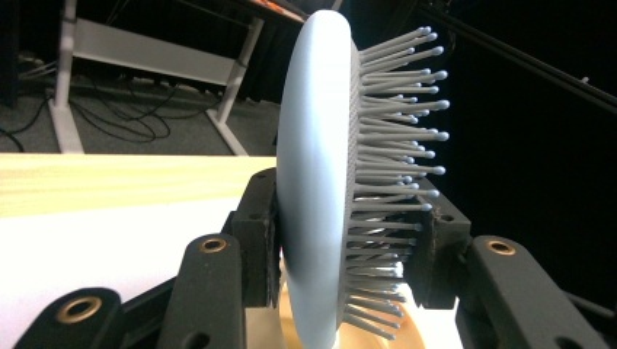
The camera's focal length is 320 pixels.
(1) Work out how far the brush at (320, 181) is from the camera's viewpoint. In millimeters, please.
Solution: 72
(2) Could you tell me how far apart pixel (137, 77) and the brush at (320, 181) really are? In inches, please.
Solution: 79.5
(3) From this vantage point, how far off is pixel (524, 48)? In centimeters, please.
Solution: 107.3
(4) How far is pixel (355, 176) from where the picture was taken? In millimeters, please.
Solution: 91
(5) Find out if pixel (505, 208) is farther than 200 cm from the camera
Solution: nope
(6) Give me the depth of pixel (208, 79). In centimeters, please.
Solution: 163.0
